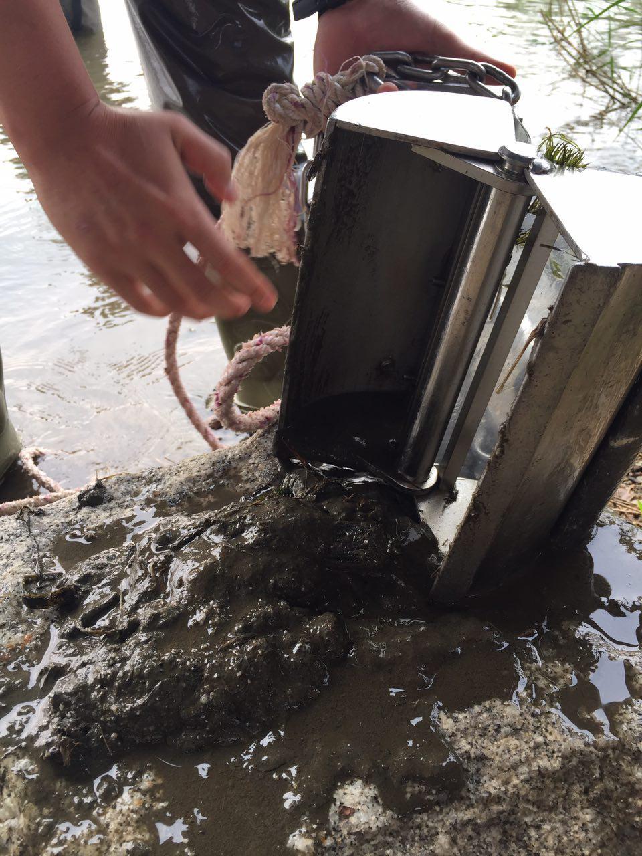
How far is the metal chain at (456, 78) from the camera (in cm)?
49.3
